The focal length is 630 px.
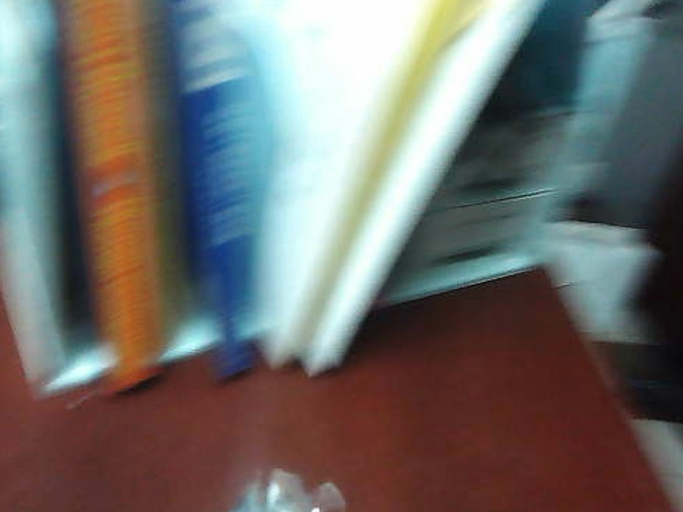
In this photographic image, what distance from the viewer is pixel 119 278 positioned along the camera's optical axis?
1.055ft

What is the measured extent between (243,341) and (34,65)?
19.1 centimetres

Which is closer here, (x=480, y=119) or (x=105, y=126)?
(x=105, y=126)

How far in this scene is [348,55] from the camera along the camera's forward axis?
29.9 cm

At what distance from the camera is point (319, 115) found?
0.313 meters

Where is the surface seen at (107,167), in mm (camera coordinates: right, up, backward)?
(-107, 40, -287)

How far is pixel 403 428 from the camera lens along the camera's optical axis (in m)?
0.364

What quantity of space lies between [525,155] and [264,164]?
181 millimetres

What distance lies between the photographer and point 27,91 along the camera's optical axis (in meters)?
0.259

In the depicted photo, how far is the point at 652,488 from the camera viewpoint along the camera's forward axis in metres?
0.342

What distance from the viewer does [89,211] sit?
0.302 meters

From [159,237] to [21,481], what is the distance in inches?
5.38

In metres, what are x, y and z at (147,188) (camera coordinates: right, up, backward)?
(-0.092, 0.032, -0.301)

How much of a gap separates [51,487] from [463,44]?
0.285 m

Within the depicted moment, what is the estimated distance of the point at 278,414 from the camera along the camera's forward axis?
363mm

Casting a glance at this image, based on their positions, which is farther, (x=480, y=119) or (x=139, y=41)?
(x=480, y=119)

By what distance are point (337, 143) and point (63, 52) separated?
0.124 meters

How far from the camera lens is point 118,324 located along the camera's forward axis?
33.7 centimetres

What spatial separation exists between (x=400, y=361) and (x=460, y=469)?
8.4 cm

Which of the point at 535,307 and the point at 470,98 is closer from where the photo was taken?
the point at 470,98

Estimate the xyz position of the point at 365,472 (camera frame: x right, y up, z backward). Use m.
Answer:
(0.012, -0.114, -0.336)
